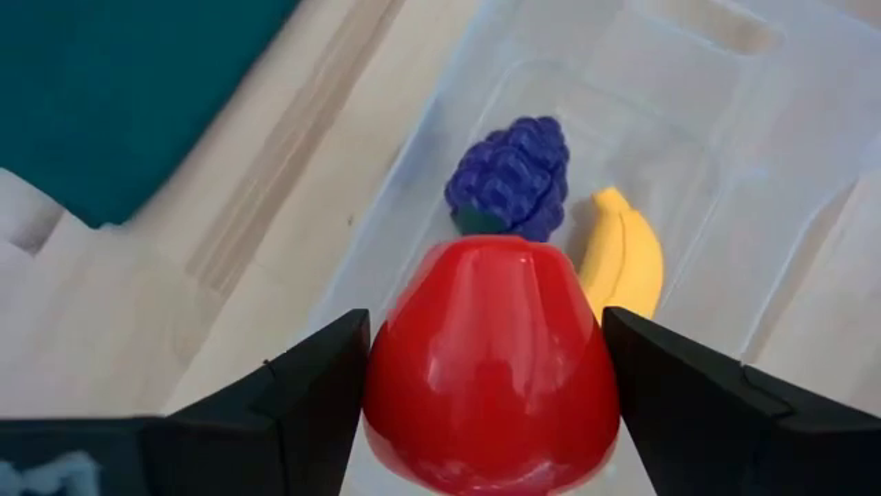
<question>How far do I need to slide sideways to line up with the yellow banana at x=620, y=255?</question>
<answer>60 mm right.</answer>
<question>What's the along-axis gap between the gripper tips and the dark purple fruit at x=512, y=177?</question>
<answer>70 mm.</answer>
<question>Gripper needs to go left or right to reach the dark purple fruit at x=512, y=177?</question>
<answer>Right.</answer>
<question>How far is the yellow banana at x=620, y=255 beyond where the jaws currently end, along the gripper axis?</question>
<answer>71 mm.</answer>
